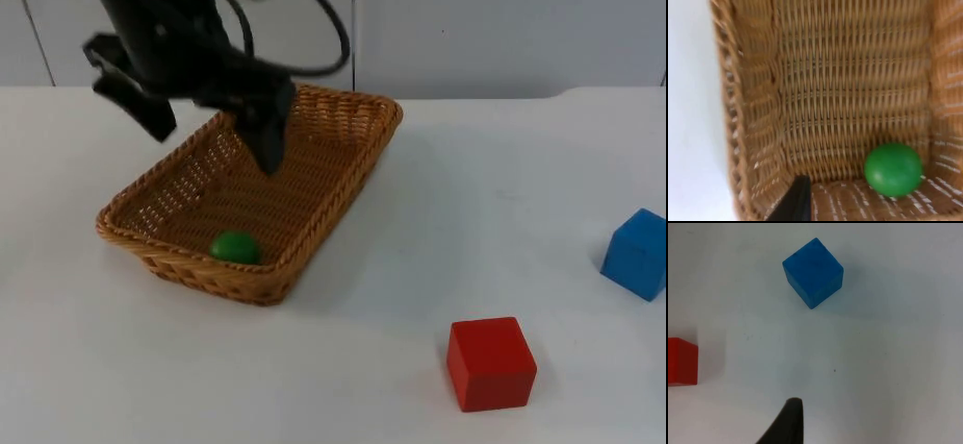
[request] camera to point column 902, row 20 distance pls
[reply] 22.5 cm
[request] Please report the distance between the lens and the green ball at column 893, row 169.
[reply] 20.5 cm
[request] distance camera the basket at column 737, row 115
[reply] 19.7 cm
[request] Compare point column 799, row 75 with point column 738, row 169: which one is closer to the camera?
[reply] point column 738, row 169
